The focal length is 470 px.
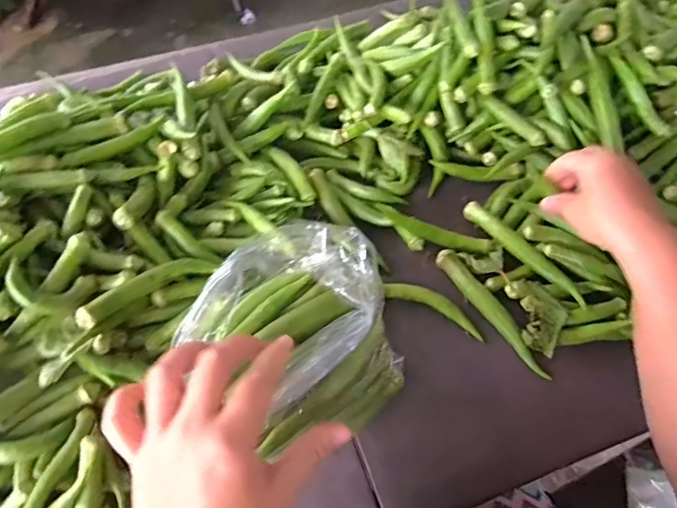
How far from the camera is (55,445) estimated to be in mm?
402

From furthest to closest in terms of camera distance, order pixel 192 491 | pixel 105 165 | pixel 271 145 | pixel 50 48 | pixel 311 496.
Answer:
pixel 50 48 → pixel 271 145 → pixel 105 165 → pixel 311 496 → pixel 192 491

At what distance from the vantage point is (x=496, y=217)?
1.808ft

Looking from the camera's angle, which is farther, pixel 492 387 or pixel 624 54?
pixel 624 54

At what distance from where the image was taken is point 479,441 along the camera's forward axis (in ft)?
1.519

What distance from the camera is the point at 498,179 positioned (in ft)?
1.975

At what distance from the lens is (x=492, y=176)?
58.7 cm

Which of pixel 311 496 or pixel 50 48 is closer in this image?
pixel 311 496

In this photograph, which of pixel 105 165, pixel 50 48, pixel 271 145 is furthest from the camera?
pixel 50 48

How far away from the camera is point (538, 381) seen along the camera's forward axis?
0.475 m

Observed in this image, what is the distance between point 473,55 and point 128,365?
1.653 ft

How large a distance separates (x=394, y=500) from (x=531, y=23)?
0.551 meters

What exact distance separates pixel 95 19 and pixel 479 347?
6.898ft

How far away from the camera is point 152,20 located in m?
2.080

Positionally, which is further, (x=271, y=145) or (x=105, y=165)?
(x=271, y=145)

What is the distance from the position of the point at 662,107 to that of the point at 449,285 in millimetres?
319

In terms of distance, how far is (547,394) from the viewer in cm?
46.8

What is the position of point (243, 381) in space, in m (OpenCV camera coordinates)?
(-0.052, 0.071, 0.256)

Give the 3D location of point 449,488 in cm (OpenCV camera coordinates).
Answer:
(10.7, 22.7, 43.9)

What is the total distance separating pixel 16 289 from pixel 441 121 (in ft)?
1.676

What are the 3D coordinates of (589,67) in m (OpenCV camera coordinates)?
(0.276, -0.203, 0.531)

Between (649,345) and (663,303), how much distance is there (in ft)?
0.123

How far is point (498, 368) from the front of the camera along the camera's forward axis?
0.490 metres
